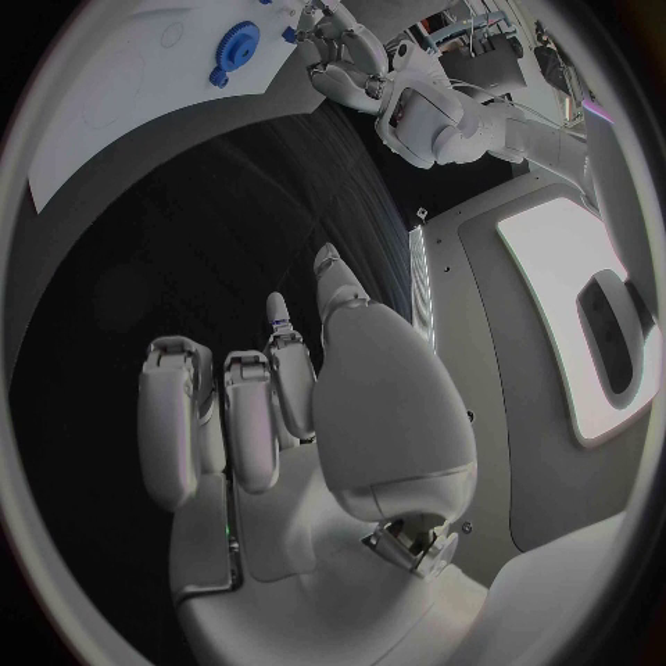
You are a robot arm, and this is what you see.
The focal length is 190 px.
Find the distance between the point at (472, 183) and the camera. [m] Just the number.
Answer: 1.844
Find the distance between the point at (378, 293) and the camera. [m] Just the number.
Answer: 1.282
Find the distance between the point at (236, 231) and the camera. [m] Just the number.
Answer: 0.561
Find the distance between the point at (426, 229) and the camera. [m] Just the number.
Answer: 2.502
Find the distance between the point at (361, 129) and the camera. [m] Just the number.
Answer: 1.871
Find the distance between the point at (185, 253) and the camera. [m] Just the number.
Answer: 0.427
